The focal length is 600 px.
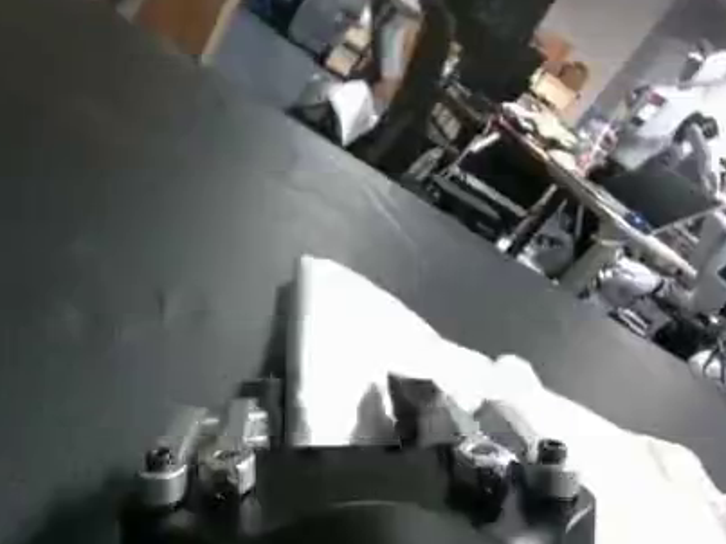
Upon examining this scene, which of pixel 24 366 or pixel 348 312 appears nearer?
pixel 24 366

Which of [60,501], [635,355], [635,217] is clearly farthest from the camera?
[635,217]

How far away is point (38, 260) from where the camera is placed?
21.6 cm

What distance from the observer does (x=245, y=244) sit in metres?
0.319

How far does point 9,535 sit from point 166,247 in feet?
0.504

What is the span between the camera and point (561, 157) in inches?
83.73

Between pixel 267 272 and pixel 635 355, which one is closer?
pixel 267 272

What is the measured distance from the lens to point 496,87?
2.349m

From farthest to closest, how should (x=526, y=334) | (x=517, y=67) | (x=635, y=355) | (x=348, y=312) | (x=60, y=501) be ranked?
(x=517, y=67) → (x=635, y=355) → (x=526, y=334) → (x=348, y=312) → (x=60, y=501)

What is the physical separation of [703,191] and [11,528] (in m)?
2.102

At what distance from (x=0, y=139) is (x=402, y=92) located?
1.630m

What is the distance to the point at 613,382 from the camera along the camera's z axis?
1.579 feet

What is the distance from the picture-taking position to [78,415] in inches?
6.94

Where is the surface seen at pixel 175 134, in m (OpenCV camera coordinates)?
(-0.124, -0.091, 0.379)

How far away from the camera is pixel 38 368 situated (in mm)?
180

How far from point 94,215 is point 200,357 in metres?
0.089

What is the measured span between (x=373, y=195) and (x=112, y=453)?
1.211 feet

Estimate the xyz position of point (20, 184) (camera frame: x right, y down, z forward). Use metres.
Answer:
(-0.149, -0.038, 0.244)

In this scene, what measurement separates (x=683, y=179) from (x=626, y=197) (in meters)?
0.207

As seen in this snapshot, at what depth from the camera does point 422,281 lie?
1.390 ft

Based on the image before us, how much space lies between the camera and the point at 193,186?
1.100 ft

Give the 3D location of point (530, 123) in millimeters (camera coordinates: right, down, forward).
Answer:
(617, -554, 2249)

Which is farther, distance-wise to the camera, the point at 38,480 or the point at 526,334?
the point at 526,334
